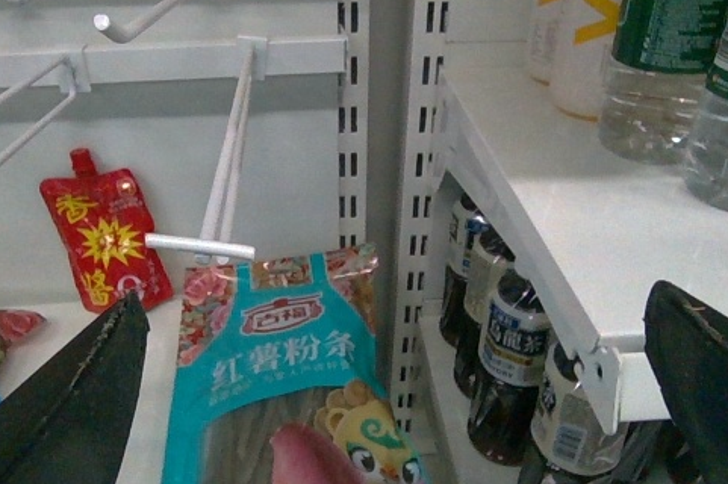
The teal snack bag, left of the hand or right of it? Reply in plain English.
The answer is left.
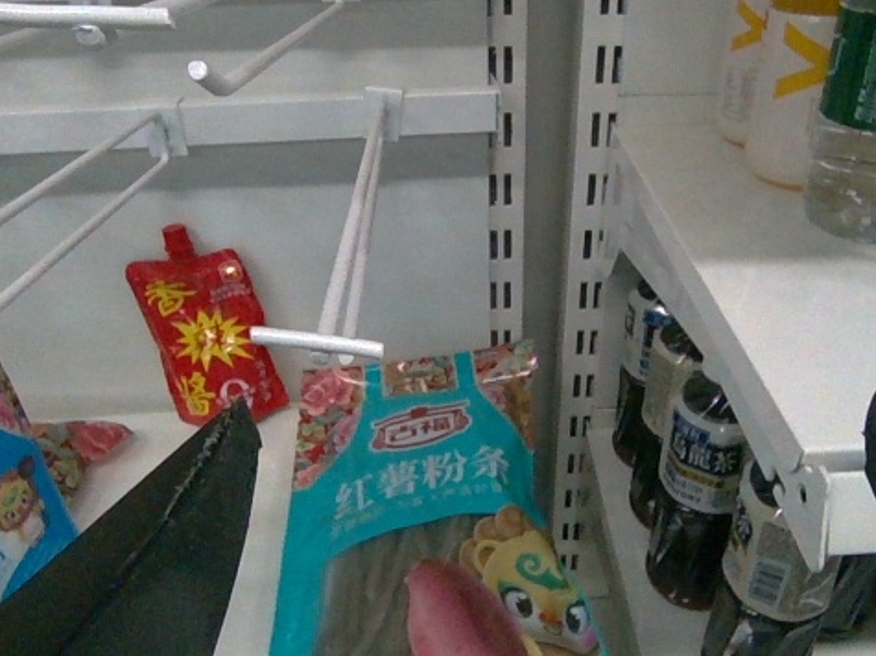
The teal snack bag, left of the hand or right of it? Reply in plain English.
The answer is left.
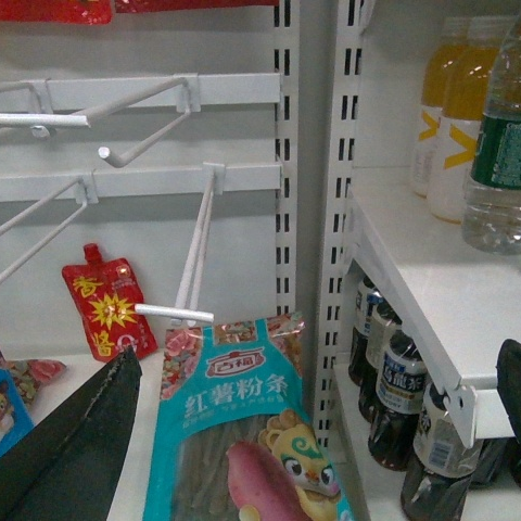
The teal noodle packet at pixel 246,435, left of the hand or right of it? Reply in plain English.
The answer is left.
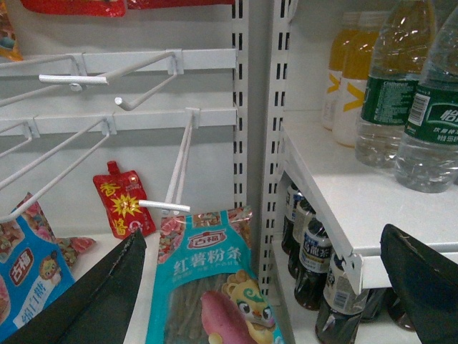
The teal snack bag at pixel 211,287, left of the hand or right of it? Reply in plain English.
The answer is left.
